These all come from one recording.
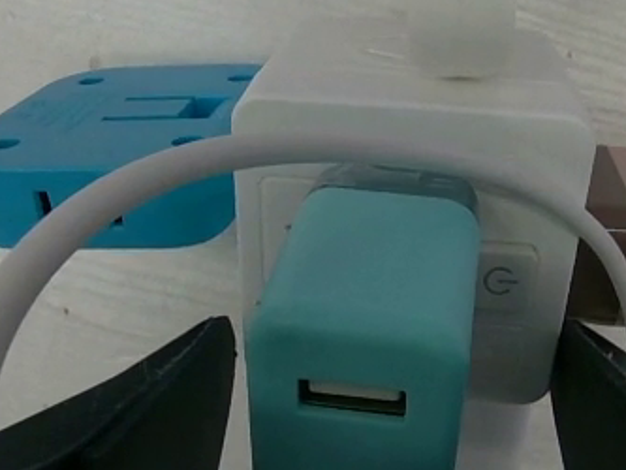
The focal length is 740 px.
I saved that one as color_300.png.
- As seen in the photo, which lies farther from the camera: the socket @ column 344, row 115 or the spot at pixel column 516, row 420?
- The spot at pixel column 516, row 420.
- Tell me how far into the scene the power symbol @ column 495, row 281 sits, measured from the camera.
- 12.8 centimeters.
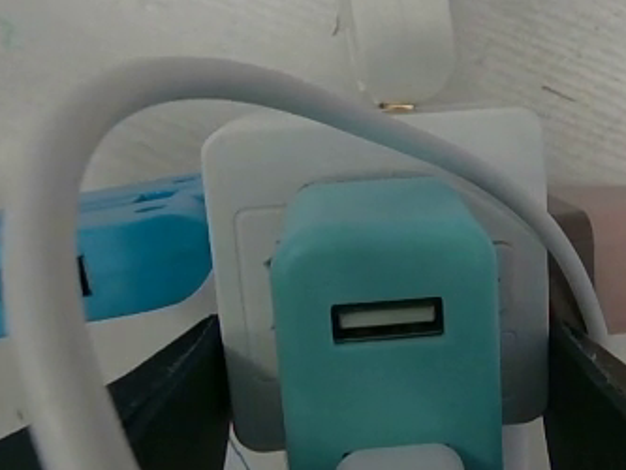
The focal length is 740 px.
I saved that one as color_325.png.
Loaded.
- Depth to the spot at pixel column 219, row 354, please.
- 13.4 centimeters.
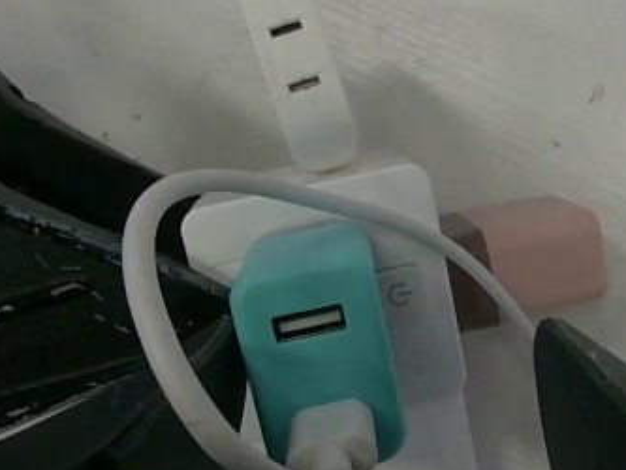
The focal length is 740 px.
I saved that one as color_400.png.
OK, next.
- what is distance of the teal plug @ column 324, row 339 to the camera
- 13.1 centimeters.
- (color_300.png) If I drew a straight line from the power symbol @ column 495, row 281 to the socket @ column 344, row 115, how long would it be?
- 4.0 centimeters.
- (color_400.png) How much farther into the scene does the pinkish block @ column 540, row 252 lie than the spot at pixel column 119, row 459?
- 10.4 centimeters.
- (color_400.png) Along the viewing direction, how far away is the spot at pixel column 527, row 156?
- 23.3 centimeters.
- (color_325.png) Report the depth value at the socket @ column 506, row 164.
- 12.2 centimeters.
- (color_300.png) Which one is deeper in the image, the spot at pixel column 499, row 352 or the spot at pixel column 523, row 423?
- The spot at pixel column 523, row 423.
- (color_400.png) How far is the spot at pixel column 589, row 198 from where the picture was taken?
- 22.5 centimeters.
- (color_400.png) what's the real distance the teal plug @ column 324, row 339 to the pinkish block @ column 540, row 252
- 8.7 centimeters.
